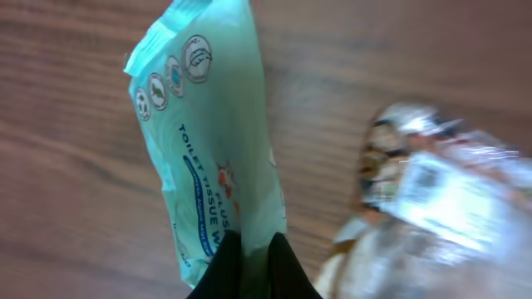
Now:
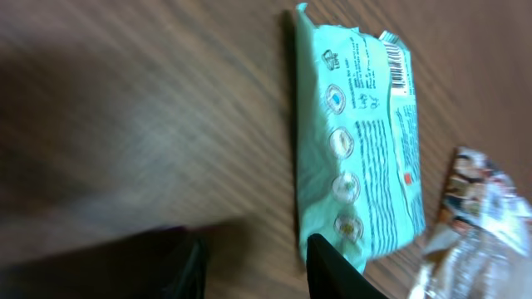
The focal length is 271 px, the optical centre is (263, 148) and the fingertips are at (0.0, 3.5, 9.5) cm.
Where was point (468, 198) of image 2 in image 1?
[381, 179]
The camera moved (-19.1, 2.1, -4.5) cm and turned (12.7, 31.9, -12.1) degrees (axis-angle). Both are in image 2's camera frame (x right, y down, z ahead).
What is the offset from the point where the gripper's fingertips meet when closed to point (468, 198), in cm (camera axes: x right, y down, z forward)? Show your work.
Match in image 1: (381, 179)
Lens distortion: small
Without the rotation = (381, 179) rotated by (-12.7, -31.9, 12.1) degrees = (210, 247)
Shift in x = 210 - 468 = -258 px
Pixels from centre = 210 - 263 = -53 px
Depth = (focal length * move right - pixels from centre * move ahead) / shift = (271 * (-19.1) - (-53) * (-4.5)) / (-258) = (-5176.1 - 238.5) / (-258) = -5414.6 / (-258) = 21.0 cm
Right of the camera: about 16.1 cm
Down from the camera: about 4.0 cm
Offset = (right, down, depth) - fingertips = (16.1, 4.0, 21.0) - (0.0, 3.5, 9.5) = (16.1, 0.5, 11.5) cm
Between the fingers? no
